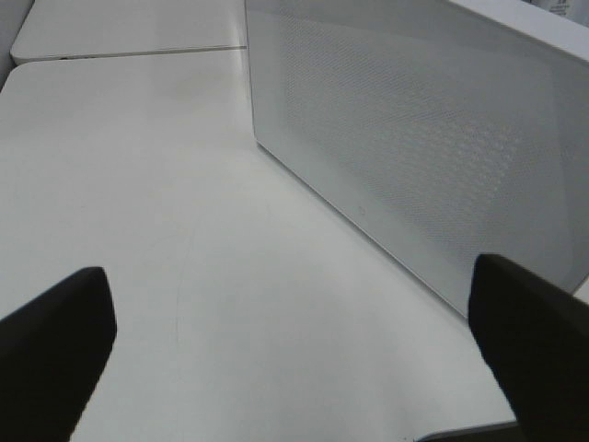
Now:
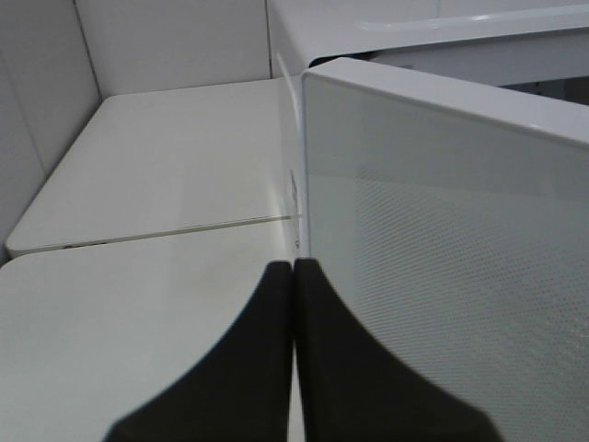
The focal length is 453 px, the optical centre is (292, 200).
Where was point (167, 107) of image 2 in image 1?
out of view
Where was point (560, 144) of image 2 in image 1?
out of view
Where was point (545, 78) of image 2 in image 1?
out of view
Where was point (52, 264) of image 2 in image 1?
[53, 71]
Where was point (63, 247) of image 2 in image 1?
[59, 58]
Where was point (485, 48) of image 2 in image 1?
out of view
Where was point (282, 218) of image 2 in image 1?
[241, 48]
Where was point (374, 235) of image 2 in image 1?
[286, 39]
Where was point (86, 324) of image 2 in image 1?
[89, 113]
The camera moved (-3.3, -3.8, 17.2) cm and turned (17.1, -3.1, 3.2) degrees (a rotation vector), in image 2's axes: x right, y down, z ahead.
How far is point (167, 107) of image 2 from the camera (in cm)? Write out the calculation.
In image 1: out of view, so can't triangulate
Depth by eye ≈ 97.1 cm
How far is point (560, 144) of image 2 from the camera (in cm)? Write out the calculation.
In image 1: out of view, so can't triangulate
Depth by eye ≈ 16.3 cm
